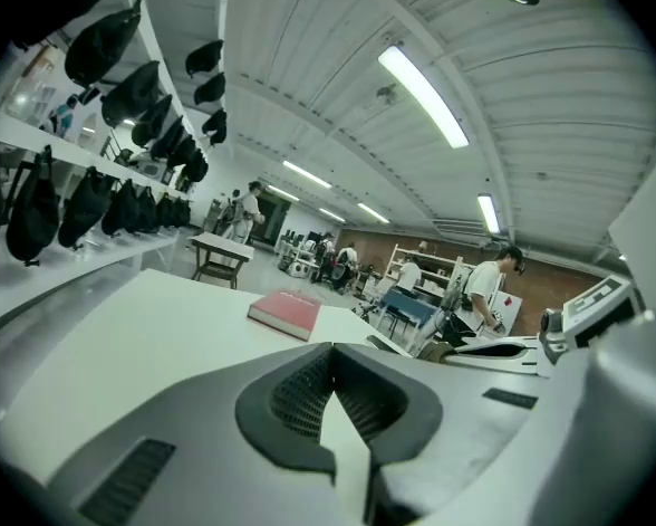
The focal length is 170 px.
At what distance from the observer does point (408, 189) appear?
126.81 inches

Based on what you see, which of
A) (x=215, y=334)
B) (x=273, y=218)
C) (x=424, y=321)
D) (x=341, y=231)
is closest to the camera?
(x=215, y=334)

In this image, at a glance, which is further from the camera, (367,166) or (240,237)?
(367,166)

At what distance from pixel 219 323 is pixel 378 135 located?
2873mm

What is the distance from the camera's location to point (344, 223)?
592.4cm

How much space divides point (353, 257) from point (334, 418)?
4482mm

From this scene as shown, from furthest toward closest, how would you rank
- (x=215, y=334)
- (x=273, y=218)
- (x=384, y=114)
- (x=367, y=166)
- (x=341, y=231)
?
(x=341, y=231) > (x=273, y=218) > (x=367, y=166) > (x=384, y=114) > (x=215, y=334)

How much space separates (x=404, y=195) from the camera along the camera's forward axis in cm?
325.6

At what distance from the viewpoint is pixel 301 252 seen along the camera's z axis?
4826 millimetres

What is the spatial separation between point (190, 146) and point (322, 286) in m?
4.244

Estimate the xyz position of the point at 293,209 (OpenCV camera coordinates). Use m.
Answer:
(-1.061, -1.667, 5.051)

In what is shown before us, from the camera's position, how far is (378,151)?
2.458 metres

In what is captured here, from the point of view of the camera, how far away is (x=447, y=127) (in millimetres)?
1131

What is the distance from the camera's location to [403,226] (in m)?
4.963

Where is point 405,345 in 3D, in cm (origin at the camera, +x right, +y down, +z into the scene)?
(123.7, 132.8, 239.8)

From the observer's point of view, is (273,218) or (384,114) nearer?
(384,114)

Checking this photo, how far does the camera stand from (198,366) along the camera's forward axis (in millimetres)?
197

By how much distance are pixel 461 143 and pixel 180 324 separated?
2.316 metres

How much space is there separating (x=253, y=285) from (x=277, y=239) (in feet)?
8.861

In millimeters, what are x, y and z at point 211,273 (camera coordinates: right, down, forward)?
(-1337, 116, 1716)

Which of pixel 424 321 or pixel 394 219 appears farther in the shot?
pixel 394 219

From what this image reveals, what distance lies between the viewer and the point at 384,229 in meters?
5.380

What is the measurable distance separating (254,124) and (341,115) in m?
1.914
